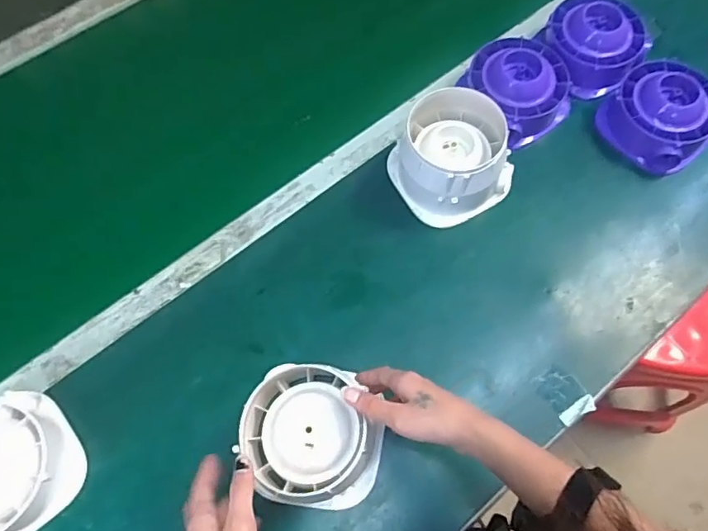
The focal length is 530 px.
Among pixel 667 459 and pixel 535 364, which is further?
pixel 667 459

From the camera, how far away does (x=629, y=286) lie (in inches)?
23.91

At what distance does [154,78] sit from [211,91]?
0.10 meters

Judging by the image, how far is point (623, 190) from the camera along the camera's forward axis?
673 mm

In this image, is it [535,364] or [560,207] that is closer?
[535,364]

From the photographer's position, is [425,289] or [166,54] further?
[166,54]

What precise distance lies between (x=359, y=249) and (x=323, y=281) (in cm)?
5.7

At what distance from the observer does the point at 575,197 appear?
2.171 feet

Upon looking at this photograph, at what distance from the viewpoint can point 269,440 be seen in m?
0.53

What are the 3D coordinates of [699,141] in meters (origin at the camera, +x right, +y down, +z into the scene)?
(0.448, -0.161, 0.658)

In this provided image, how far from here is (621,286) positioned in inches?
23.79

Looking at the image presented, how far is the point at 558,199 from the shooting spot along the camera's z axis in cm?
65.7

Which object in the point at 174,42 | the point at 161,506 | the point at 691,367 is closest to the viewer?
the point at 161,506

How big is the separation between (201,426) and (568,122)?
594mm

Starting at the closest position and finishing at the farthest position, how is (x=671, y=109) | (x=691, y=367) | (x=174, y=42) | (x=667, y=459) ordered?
1. (x=671, y=109)
2. (x=691, y=367)
3. (x=174, y=42)
4. (x=667, y=459)

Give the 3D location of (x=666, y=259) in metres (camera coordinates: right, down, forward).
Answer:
(0.385, -0.007, 0.631)

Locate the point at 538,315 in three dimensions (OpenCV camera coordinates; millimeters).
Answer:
(213, 57, 603)

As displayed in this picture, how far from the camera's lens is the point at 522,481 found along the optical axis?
1.313ft

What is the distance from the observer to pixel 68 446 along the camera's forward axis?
0.59 m

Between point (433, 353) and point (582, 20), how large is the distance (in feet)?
1.64

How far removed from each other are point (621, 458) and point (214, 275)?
107.5 cm

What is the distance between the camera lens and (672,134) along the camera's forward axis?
0.64 metres

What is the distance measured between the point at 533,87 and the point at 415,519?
53.3 cm
